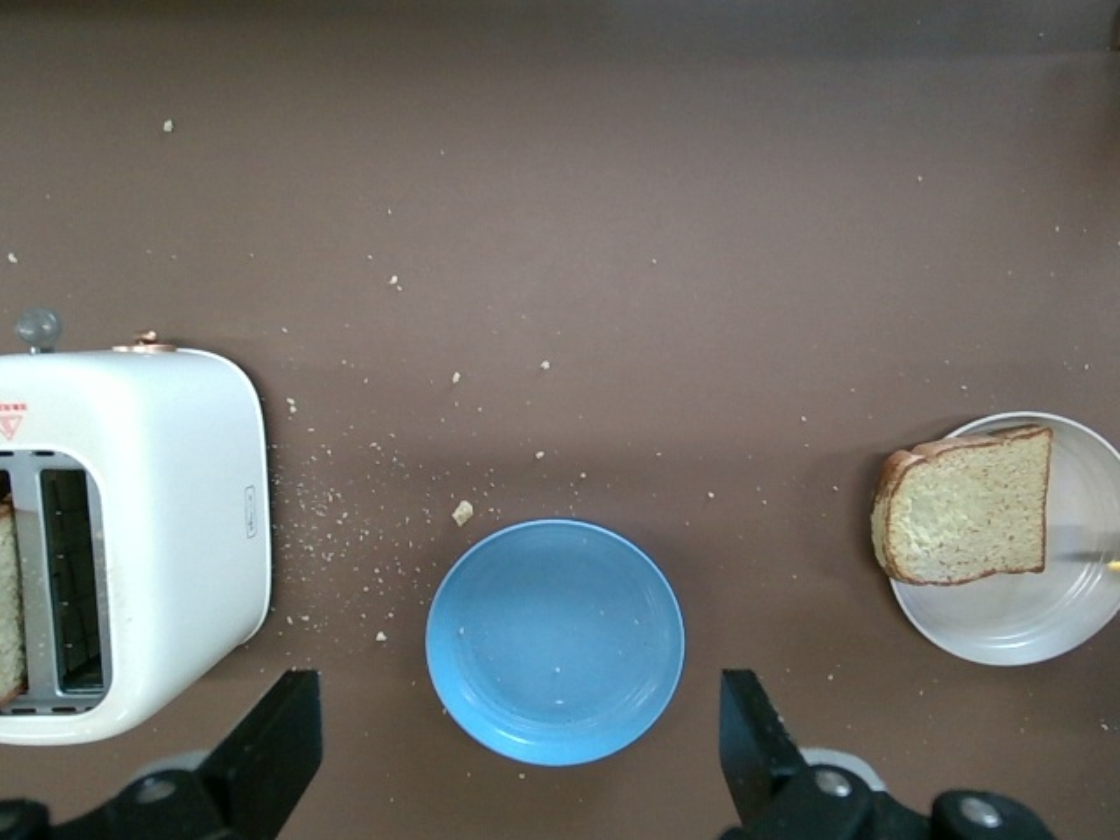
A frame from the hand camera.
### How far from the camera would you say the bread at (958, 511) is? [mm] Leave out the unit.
492

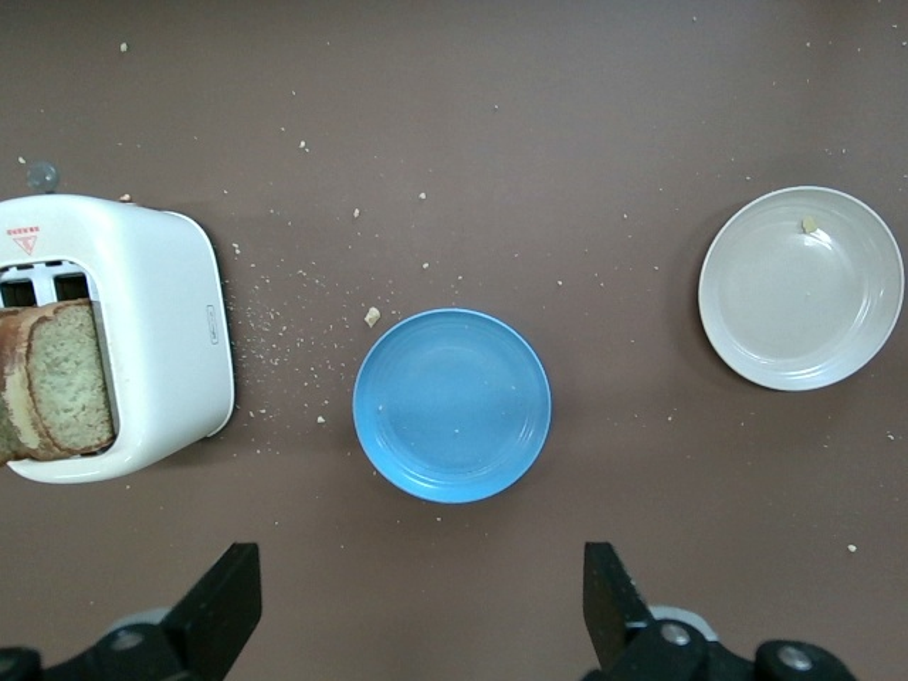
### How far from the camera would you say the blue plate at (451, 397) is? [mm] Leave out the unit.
565

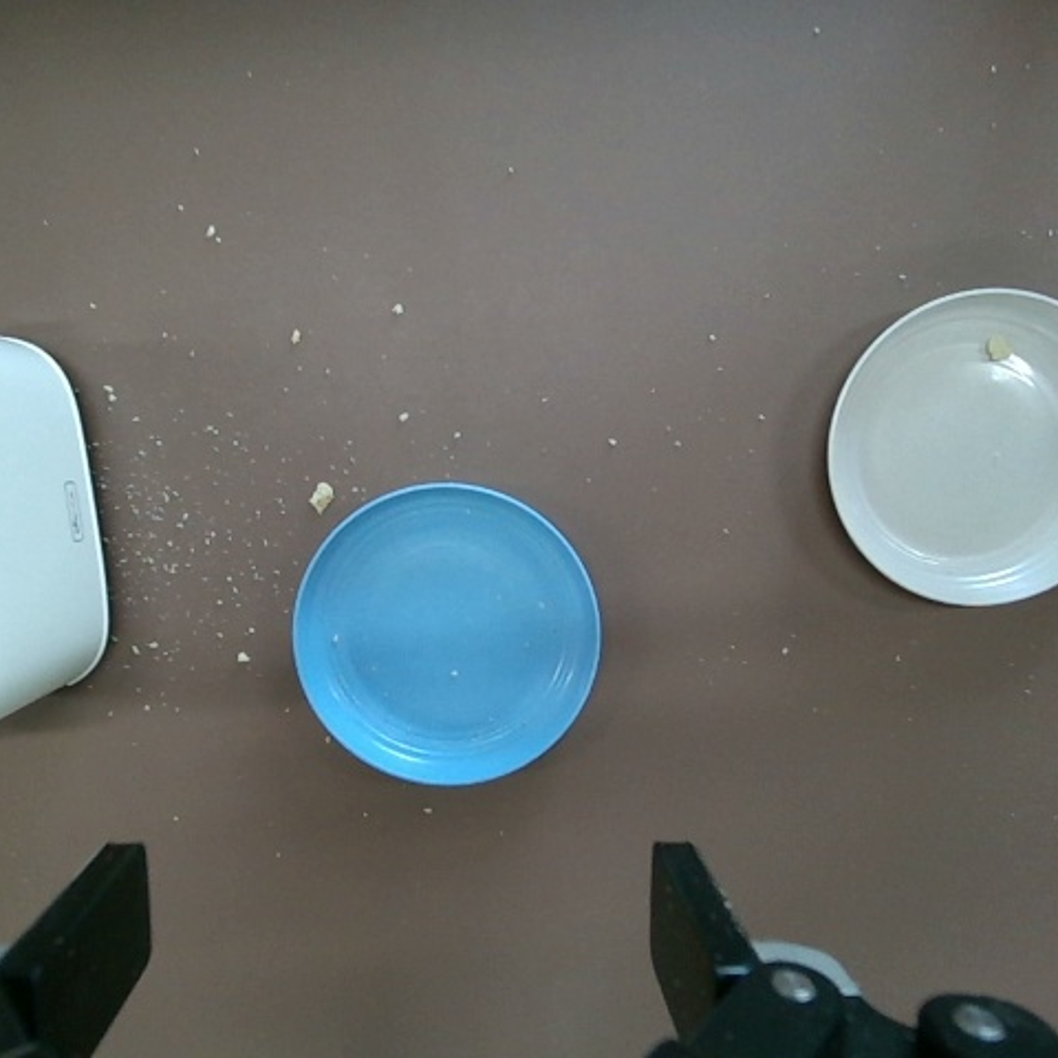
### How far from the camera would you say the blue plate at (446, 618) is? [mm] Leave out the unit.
566

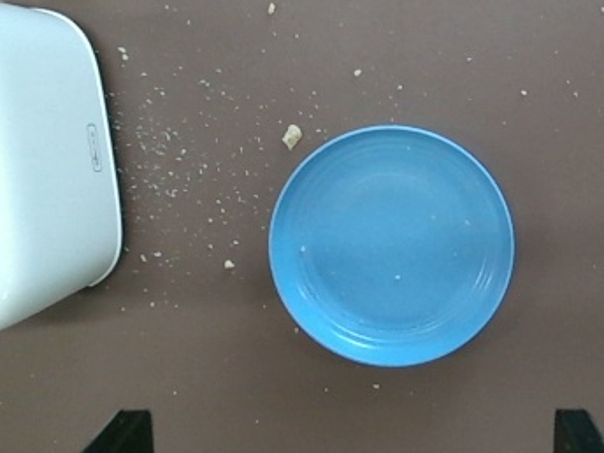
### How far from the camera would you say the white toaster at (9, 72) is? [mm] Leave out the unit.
429

